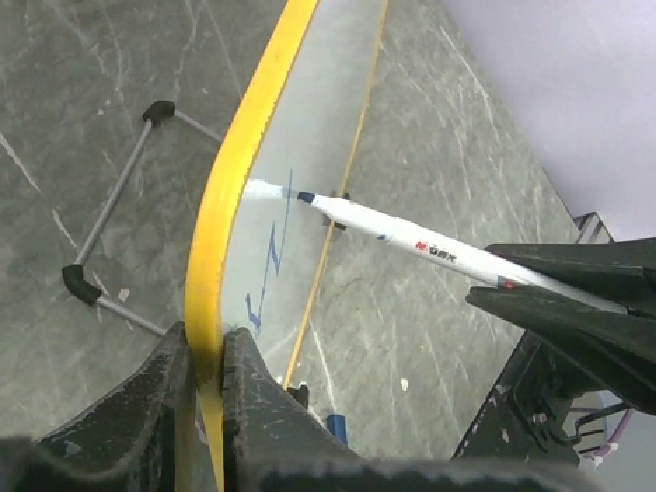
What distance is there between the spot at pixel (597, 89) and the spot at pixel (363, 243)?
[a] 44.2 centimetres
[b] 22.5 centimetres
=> a
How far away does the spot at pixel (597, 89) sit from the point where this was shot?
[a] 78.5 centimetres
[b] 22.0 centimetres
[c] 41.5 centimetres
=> a
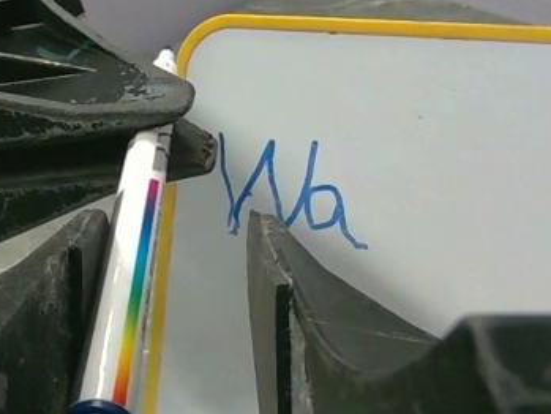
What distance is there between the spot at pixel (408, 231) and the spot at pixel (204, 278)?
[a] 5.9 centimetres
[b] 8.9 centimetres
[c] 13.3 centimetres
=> b
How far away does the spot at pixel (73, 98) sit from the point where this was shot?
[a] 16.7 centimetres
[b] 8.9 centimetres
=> a
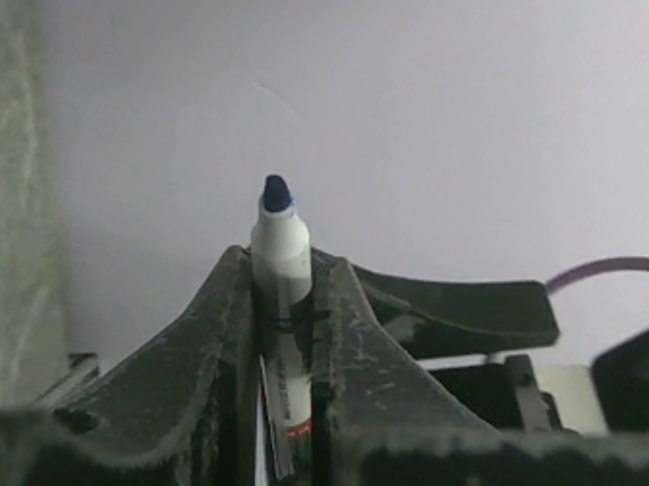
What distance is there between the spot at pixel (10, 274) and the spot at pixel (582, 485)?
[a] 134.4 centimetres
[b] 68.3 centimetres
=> b
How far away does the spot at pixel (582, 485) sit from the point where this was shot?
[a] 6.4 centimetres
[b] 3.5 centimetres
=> b
